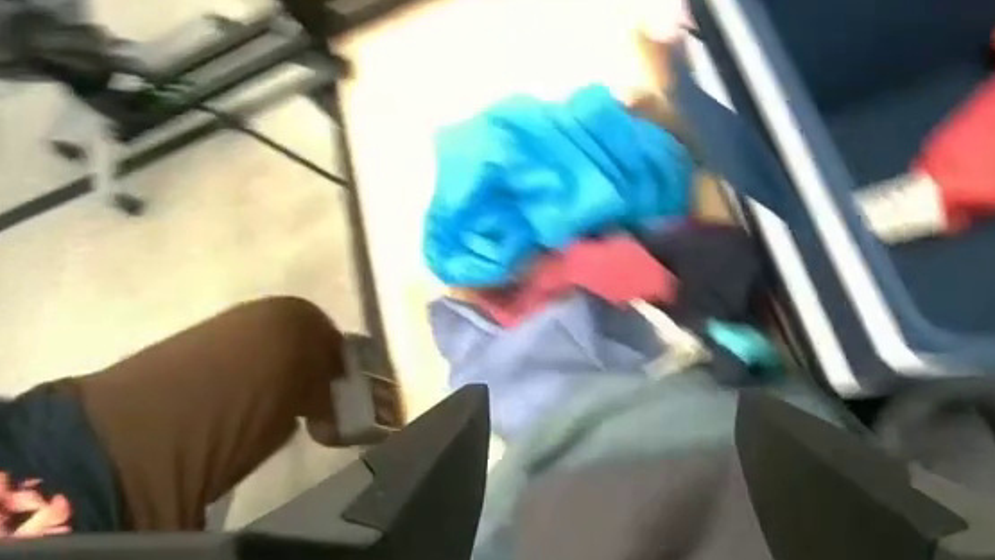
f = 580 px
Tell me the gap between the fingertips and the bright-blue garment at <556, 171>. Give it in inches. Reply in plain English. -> Straight-line range from the fingertips to the bright-blue garment at <556, 171>: 12.7 inches.
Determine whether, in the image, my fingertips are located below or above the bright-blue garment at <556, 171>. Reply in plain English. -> The fingertips appear below the bright-blue garment at <556, 171> in the image.
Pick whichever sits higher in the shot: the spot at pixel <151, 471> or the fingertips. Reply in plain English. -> The fingertips are higher in the shot.
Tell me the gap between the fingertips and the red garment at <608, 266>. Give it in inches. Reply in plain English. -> Straight-line range from the fingertips to the red garment at <608, 266>: 10.9 inches.
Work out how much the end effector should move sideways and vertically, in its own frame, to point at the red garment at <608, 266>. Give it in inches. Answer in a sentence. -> To line the gripper up with the red garment at <608, 266> in its own frame, it should move 0.8 inches right and 2.0 inches down.
